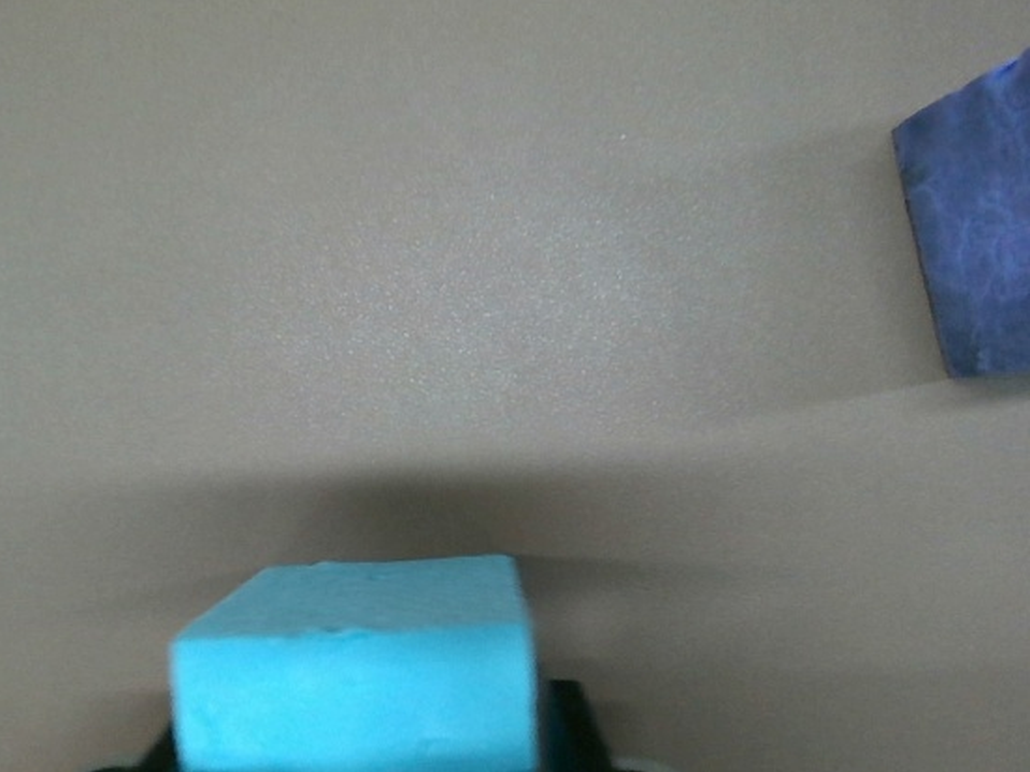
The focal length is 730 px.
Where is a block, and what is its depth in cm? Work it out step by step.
Position in the image: (354, 700)
Opposite edges: (175, 724), (534, 716)
Span in the image = √((534 − 175)² + (724 − 716)²) = 359 px
Physical span ≈ 5.6 cm
Distance from the camera = focal length × physical span / span in the image = 730 × 5.6 / 359 = 11.4 cm
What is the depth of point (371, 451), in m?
0.171
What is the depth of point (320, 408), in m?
0.171
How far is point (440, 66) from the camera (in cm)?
16.7
